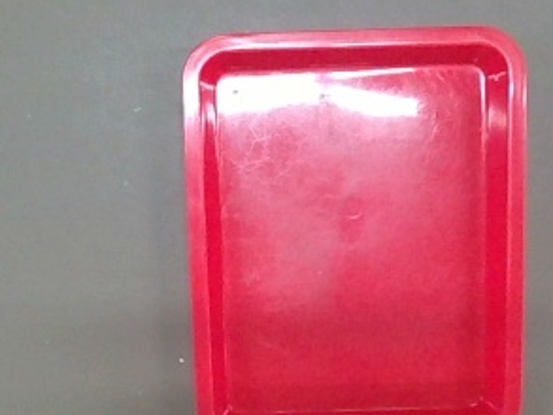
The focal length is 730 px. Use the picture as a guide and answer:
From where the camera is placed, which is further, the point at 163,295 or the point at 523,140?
the point at 163,295

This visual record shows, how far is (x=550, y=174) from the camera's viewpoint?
0.601m

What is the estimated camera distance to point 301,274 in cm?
60.2

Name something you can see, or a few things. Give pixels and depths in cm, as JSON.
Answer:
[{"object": "plain red tray", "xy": [357, 249], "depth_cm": 60.1}]

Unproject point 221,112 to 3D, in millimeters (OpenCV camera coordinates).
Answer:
(-44, -75, 596)

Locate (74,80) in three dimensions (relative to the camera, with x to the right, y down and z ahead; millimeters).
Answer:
(-163, -102, 597)

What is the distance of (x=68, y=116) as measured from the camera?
59.8 cm

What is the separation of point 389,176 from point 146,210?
0.201m

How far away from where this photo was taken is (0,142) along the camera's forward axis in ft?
1.966

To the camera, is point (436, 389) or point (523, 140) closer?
point (523, 140)

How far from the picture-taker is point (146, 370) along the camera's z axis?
608 mm

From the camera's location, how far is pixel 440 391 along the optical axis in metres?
0.607

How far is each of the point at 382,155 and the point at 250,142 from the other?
0.107 meters

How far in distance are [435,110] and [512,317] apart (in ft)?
0.581

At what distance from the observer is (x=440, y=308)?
603mm

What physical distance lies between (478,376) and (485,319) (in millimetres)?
49

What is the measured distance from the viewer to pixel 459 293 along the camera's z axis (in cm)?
60.3
